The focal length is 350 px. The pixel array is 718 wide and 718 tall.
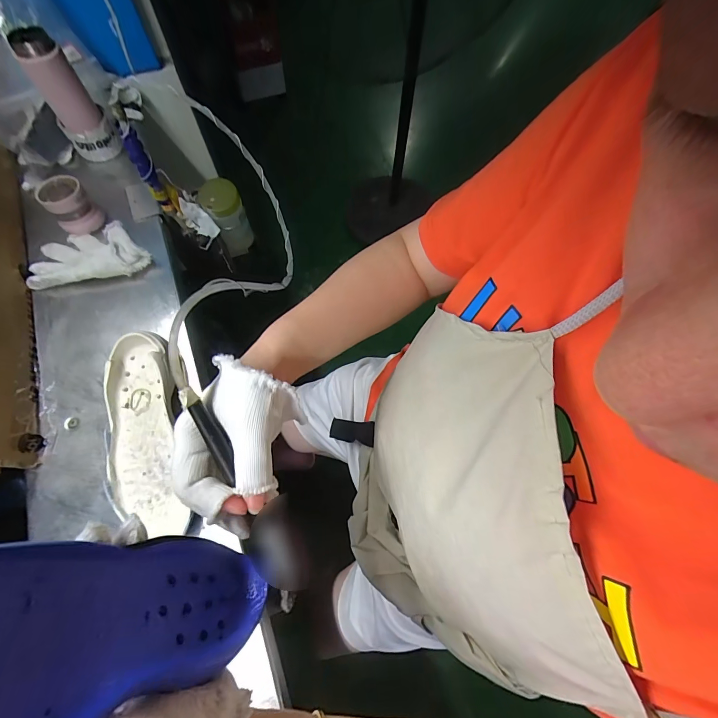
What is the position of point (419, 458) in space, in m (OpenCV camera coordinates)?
(0.043, 0.071, 0.250)

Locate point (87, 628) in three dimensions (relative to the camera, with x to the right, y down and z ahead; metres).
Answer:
(-0.132, 0.132, 0.172)

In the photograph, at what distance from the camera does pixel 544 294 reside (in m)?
0.201

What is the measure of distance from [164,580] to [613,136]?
351 mm

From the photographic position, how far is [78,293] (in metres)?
0.581

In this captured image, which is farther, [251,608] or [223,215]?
[223,215]

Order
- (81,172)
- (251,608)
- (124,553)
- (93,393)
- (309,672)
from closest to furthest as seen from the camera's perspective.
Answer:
1. (124,553)
2. (251,608)
3. (93,393)
4. (309,672)
5. (81,172)

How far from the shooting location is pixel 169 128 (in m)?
0.886

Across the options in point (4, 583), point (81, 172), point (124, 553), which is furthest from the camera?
point (81, 172)

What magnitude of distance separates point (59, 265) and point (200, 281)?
0.269 m

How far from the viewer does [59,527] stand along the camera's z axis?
1.439 feet

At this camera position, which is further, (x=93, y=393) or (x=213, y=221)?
(x=213, y=221)

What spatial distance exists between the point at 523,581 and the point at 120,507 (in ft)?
1.505

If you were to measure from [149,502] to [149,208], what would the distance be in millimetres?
506

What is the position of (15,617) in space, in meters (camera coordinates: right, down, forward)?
(-0.153, 0.115, 0.157)

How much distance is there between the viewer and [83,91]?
60.8 centimetres

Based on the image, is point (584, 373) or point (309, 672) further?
point (309, 672)

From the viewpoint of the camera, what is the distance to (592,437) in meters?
0.184

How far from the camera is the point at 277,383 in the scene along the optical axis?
25.7 centimetres

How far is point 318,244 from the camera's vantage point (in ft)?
5.687

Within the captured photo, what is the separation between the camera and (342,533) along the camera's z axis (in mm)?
863

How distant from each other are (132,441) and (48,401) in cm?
15.3

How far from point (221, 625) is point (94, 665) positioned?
0.276 feet
